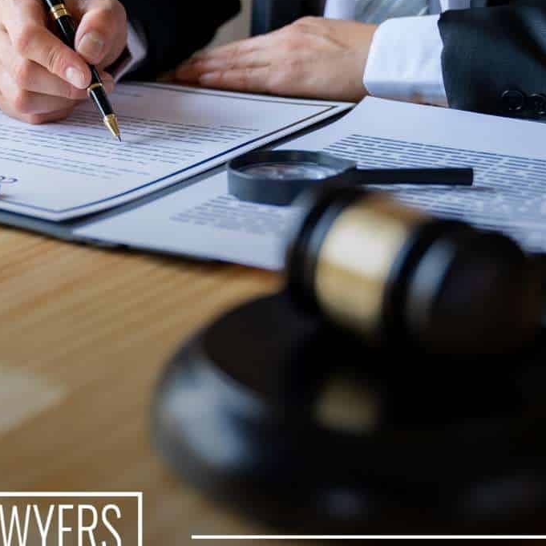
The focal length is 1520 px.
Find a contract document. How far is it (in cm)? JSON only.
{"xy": [503, 194], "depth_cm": 78.1}
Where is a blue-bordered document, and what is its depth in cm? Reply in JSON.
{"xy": [88, 149], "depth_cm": 90.5}
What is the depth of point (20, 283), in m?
0.718
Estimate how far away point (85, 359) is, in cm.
64.7
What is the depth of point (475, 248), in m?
0.561
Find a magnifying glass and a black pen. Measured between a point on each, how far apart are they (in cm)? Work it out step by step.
Magnifying glass: at (320, 170), depth ≈ 81.8 cm
Black pen: at (65, 24), depth ≈ 99.6 cm
Gap across the image ≈ 18.9 cm
Depth gap = 99.6 - 81.8 = 17.8 cm
Distance = sqrt(gap across the image^2 + depth gap^2) = sqrt(18.9^2 + 17.8^2) = 26.0 cm
